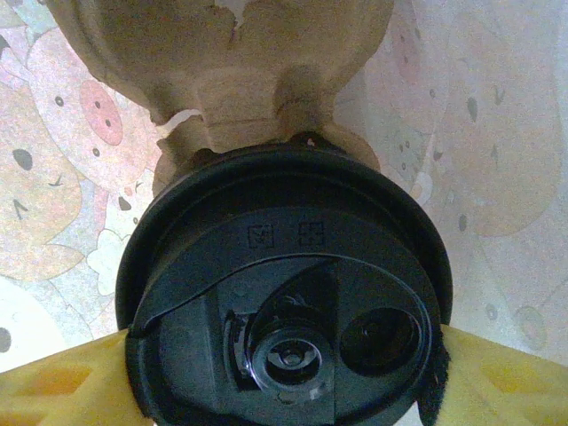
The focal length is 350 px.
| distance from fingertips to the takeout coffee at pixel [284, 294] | 1.0 in |
